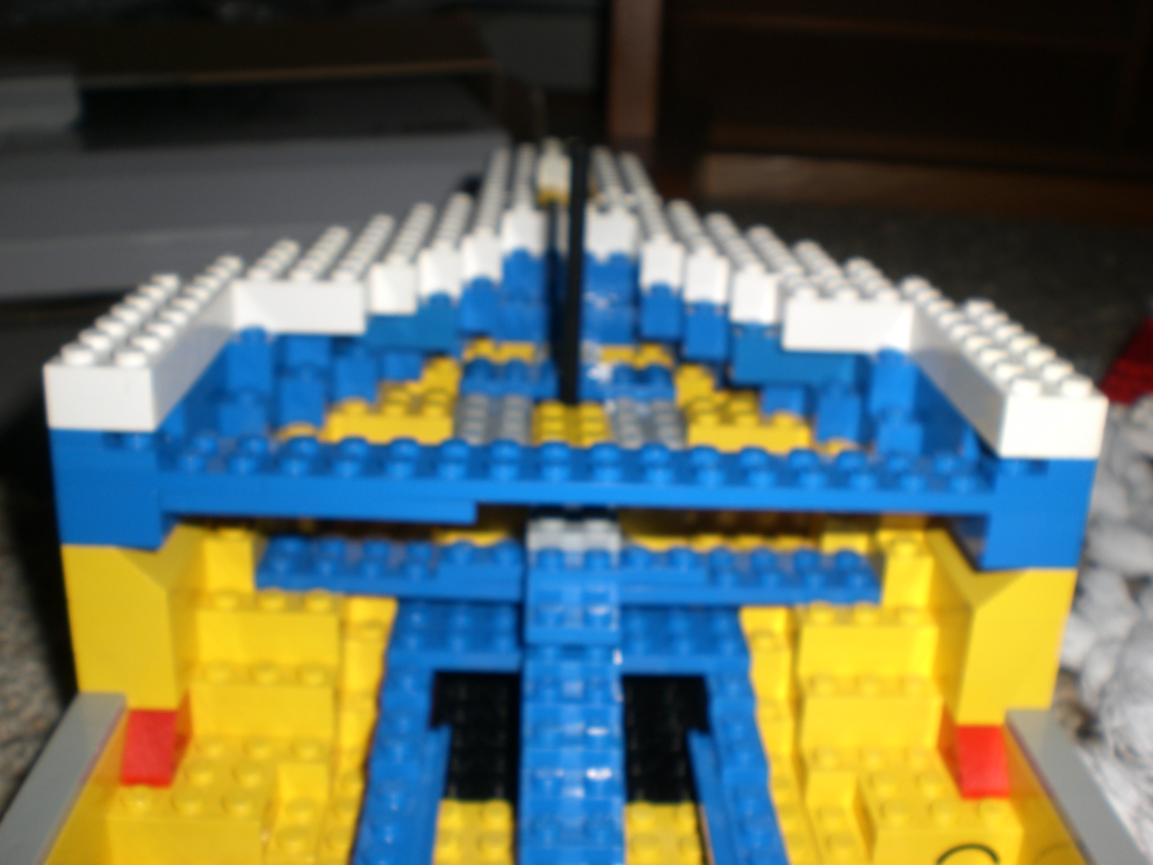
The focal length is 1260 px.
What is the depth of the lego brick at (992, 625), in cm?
21.8
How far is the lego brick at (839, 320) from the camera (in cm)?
24.6
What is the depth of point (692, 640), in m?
0.23
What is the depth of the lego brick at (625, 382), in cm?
28.5
